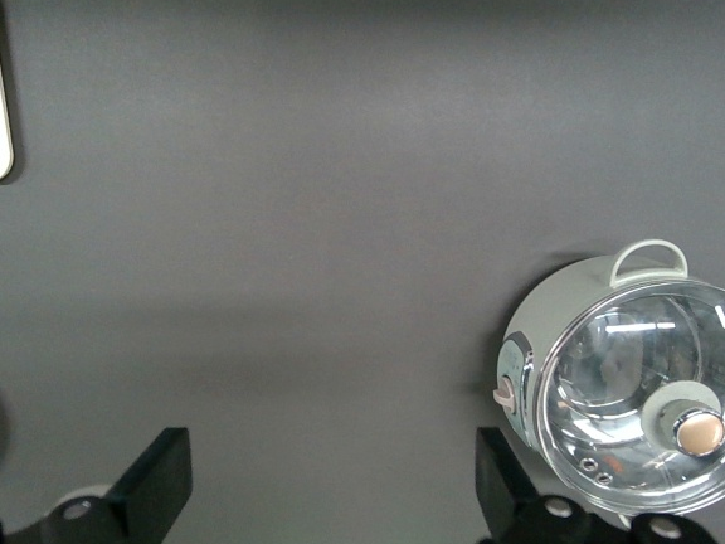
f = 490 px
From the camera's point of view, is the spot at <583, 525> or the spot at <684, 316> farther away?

the spot at <684, 316>

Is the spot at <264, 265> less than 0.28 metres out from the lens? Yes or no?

no

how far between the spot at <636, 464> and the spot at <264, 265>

0.454 metres

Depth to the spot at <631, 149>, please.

0.550 metres

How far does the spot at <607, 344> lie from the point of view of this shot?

0.564 metres

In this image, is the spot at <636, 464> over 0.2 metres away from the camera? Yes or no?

yes

